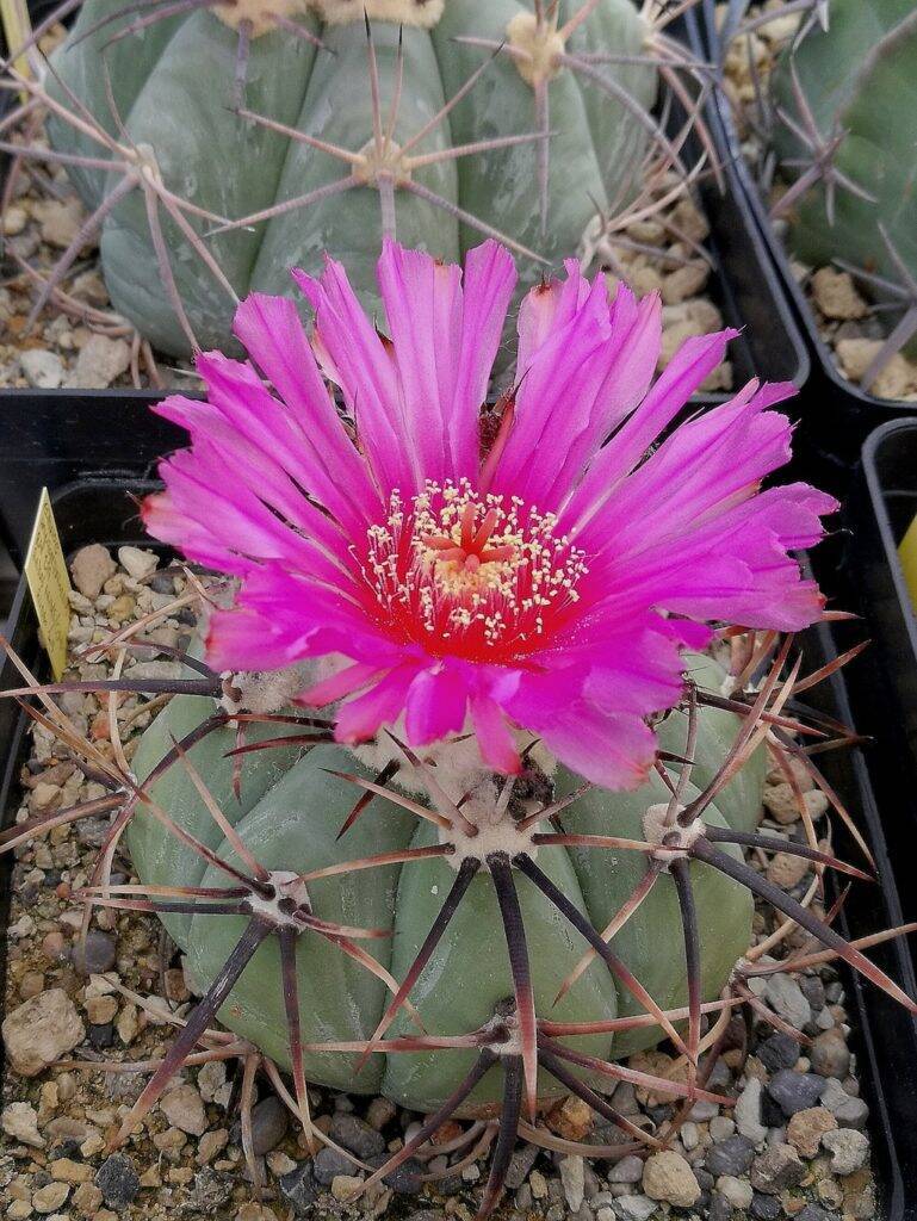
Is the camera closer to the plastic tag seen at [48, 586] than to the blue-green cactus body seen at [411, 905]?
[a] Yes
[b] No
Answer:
[b]
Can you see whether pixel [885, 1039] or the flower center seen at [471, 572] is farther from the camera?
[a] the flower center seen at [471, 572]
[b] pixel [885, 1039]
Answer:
[b]
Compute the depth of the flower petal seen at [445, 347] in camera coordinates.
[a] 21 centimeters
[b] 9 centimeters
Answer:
[a]
